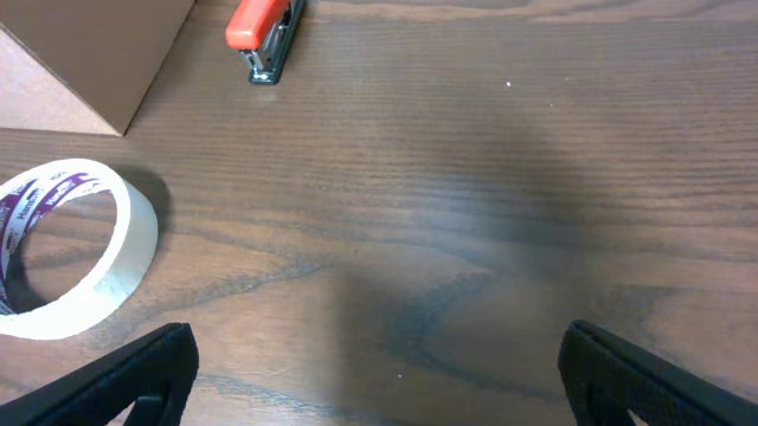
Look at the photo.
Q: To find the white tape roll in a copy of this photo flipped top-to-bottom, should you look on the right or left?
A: left
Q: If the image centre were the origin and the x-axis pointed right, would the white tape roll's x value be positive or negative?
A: negative
